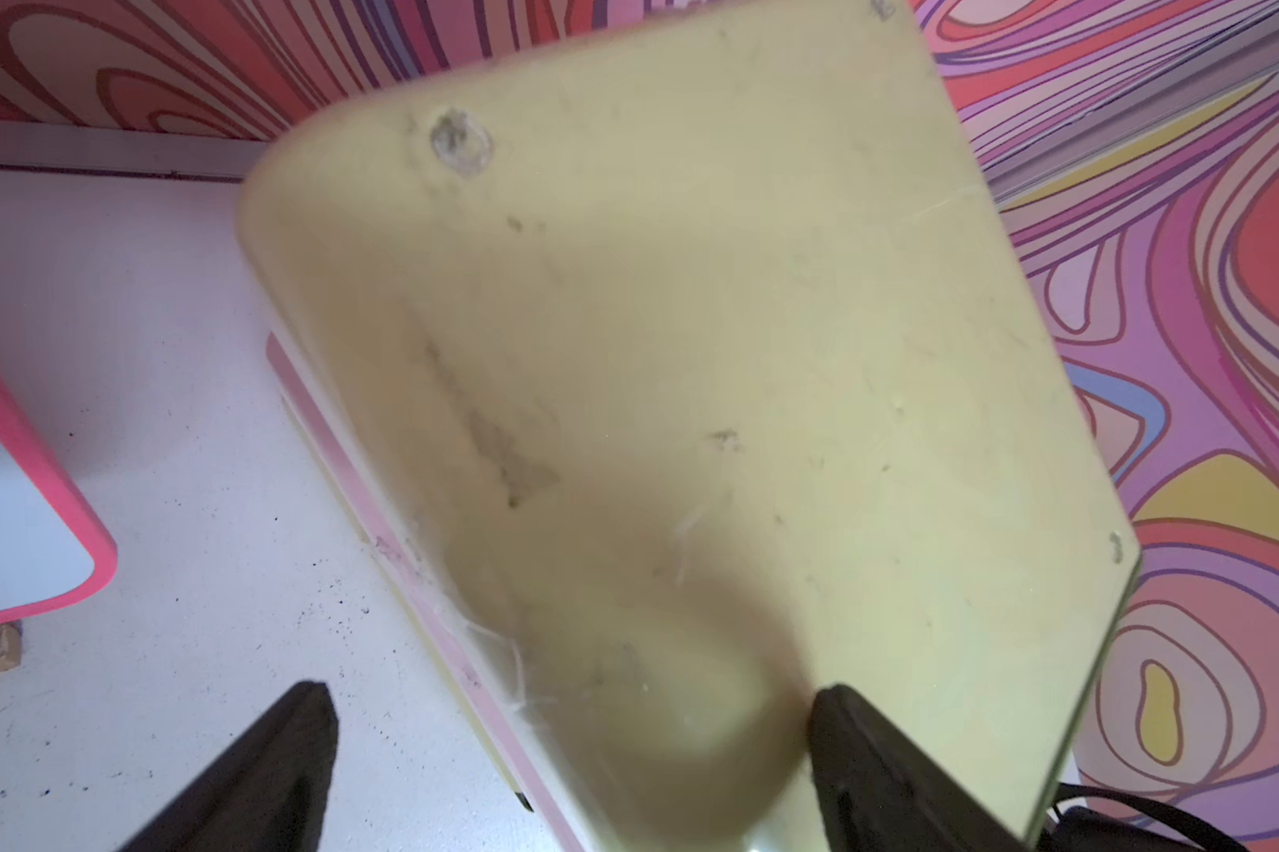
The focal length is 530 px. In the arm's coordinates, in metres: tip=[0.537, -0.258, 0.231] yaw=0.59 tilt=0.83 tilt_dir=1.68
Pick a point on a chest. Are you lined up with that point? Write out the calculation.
Chest: pixel (686, 341)
Spot straight below the gripper: (585, 715)
Gap right in the image ≈ 0.012 m
Gap up in the image ≈ 0.062 m
Image right, in the arm's axes = (cos(yaw), sin(yaw)) = (cos(0.59), sin(0.59)) = (0.831, 0.556)
Image up, in the arm's axes = (-sin(yaw), cos(yaw)) = (-0.556, 0.831)
Move = gap right × image right + gap up × image up = 0.012 × (0.831, 0.556) + 0.062 × (-0.556, 0.831) = (-0.025, 0.058) m
Goal = tip + move = (0.537, -0.258) + (-0.025, 0.058) = (0.512, -0.200) m
Distance to move = √((-0.025)² + 0.058²) = 0.063 m
Lined up (within 0.02 m)? 0.063 ≥ 0.02, so no
